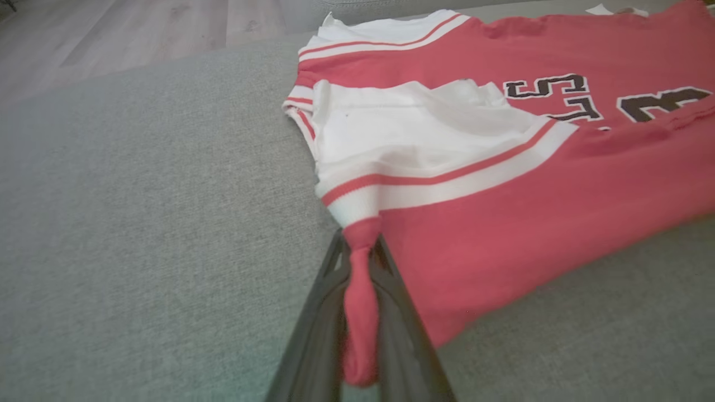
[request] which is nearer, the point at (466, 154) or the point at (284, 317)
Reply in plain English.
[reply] the point at (284, 317)
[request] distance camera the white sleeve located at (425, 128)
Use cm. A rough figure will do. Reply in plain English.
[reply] Maybe 16 cm.
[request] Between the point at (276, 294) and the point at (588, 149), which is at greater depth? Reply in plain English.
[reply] The point at (588, 149) lies farther out.
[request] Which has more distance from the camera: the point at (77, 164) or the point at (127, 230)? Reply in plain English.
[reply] The point at (77, 164) is deeper.
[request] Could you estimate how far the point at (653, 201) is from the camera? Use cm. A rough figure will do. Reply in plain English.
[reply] Looks like 12 cm.
